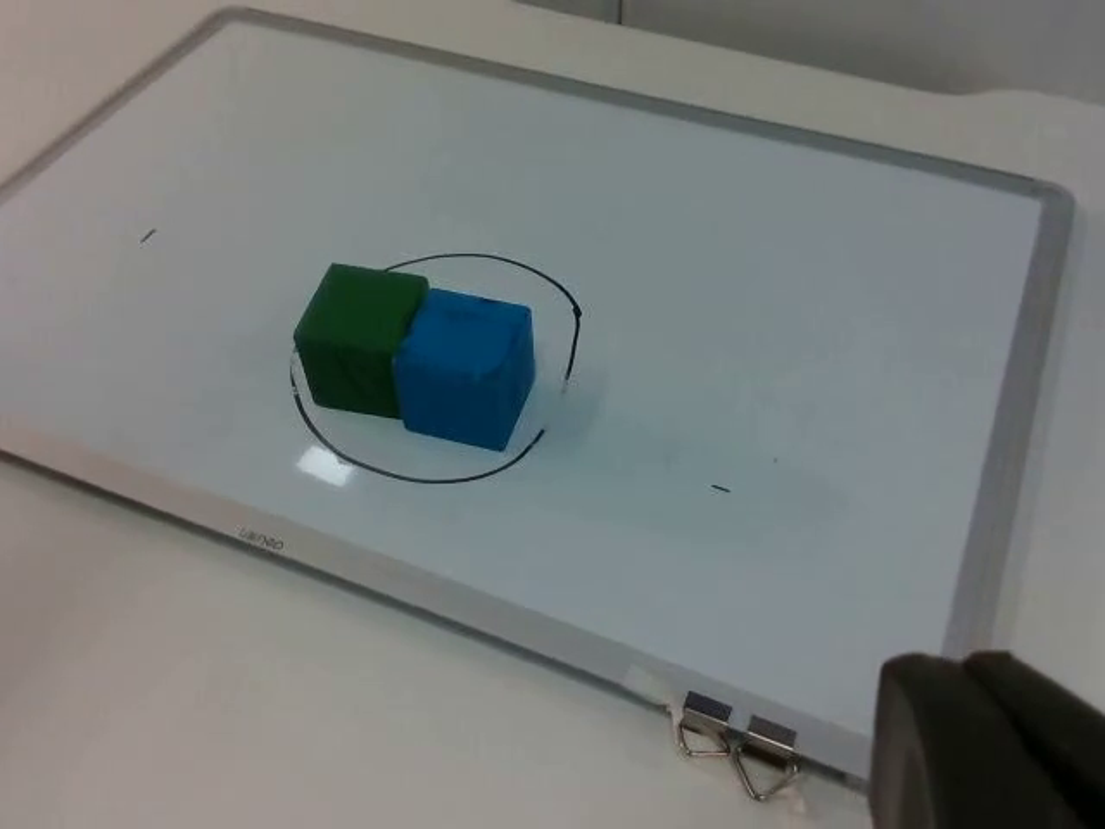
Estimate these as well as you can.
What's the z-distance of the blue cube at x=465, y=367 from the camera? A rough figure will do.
~457 mm

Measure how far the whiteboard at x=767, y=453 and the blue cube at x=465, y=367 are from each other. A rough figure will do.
~146 mm

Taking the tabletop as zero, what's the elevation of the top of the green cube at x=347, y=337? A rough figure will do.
~54 mm

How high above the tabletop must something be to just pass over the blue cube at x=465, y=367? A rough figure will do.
~56 mm

